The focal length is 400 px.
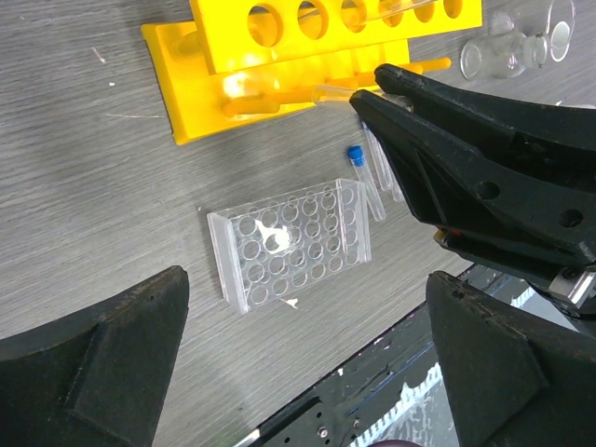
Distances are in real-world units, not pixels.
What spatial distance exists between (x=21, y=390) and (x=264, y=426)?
360 mm

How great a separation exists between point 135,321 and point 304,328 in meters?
0.30

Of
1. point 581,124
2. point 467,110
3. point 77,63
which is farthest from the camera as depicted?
point 77,63

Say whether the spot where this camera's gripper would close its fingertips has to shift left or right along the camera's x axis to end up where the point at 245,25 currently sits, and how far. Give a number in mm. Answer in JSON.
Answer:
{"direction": "left", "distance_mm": 30}

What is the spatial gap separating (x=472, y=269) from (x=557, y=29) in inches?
12.26

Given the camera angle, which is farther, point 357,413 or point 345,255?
point 357,413

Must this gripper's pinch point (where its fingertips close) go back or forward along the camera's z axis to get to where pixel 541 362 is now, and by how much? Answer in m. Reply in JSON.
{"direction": "back", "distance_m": 0.077}

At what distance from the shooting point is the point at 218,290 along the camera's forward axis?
33.2 cm

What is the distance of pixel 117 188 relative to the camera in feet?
0.90

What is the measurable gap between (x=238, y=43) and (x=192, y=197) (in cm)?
13.0

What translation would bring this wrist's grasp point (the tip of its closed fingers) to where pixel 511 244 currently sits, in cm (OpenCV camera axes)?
(8.9, -1.0, 2.0)

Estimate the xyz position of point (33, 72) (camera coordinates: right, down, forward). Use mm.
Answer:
(-154, -88, 239)

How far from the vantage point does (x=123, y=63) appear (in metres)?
0.26

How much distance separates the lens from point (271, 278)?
320 mm

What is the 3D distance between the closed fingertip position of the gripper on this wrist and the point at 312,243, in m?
0.19

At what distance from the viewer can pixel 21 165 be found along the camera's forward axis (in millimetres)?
244

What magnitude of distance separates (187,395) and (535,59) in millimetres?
447

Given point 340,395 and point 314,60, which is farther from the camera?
point 340,395

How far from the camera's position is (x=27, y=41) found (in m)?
0.23

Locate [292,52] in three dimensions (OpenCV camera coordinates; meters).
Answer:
(-0.003, -0.096, 0.227)

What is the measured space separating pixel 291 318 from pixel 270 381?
63 mm

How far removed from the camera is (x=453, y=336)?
118 mm

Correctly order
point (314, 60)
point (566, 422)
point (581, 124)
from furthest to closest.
1. point (314, 60)
2. point (581, 124)
3. point (566, 422)

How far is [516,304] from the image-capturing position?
0.61m

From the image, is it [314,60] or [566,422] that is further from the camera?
[314,60]

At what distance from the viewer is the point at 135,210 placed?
28.4 cm

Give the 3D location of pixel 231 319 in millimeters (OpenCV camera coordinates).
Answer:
(-56, 82, 344)
